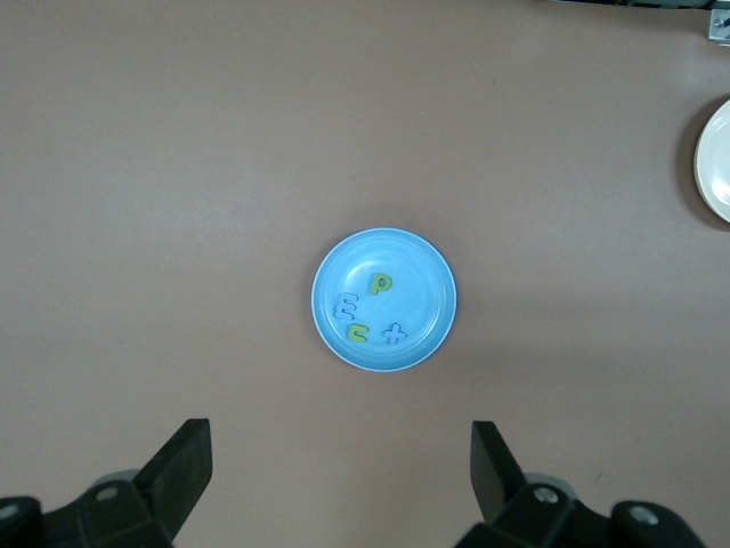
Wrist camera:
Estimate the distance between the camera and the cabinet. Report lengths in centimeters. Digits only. Cabinet not visible
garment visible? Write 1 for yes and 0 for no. 0
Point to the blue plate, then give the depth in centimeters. 422,285, 63.1 cm
